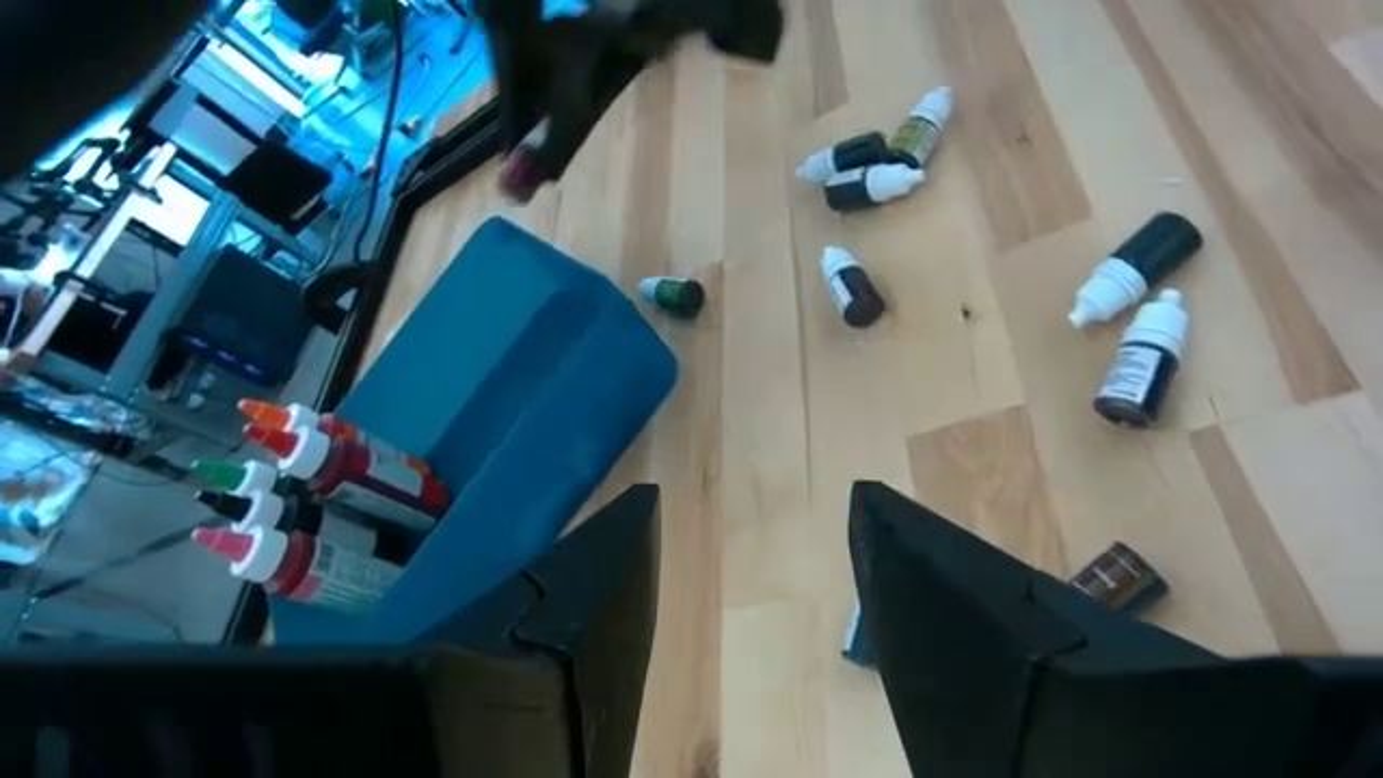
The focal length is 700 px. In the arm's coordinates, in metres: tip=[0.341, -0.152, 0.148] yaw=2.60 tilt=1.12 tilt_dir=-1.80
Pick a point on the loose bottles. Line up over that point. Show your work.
Loose bottles: at (865, 173)
Where the gripper would land: (1003, 727)
Offset right in the image ≈ 0.007 m (as if seen from straight overhead; perspective puts the point's pixel left of the landing spot)
Offset up in the image ≈ 0.245 m
Image right, in the arm's axes = (cos(yaw), sin(yaw)) = (cos(2.60), sin(2.60)) = (-0.857, 0.516)
Image up, in the arm's axes = (-sin(yaw), cos(yaw)) = (-0.516, -0.857)
Move = offset right × image right + offset up × image up = 0.007 × (-0.857, 0.516) + 0.245 × (-0.516, -0.857) = (-0.132, -0.206) m
New position = tip + move = (0.341, -0.152) + (-0.132, -0.206) = (0.209, -0.358) m
Length of the move = √((-0.132)² + (-0.206)²) = 0.245 m
Lined up before the move (within 0.02 m)? 0.245 ≥ 0.02, so no
